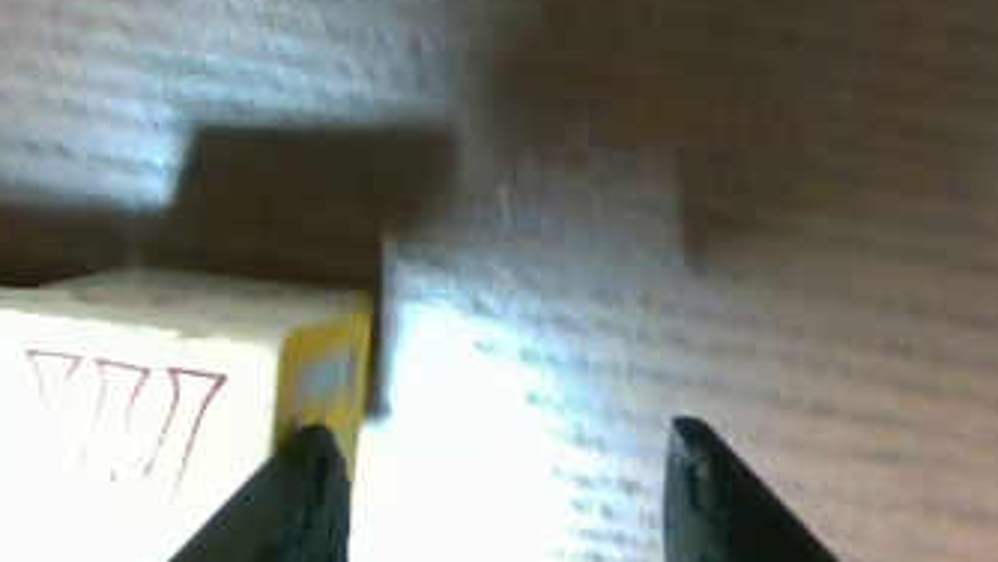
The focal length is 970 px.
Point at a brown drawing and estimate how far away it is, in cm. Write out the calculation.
Position in the image: (124, 411)
Edge pixels: (112, 481), (127, 365)
Size in the image = √((127 - 112)² + (481 - 365)²) = 117 px
Real size ≈ 1.2 cm
Distance = focal length × real size / size in the image = 970 × 1.2 / 117 = 9.9 cm
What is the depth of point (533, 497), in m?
0.127
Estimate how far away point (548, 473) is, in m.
0.126
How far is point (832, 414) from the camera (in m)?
0.122
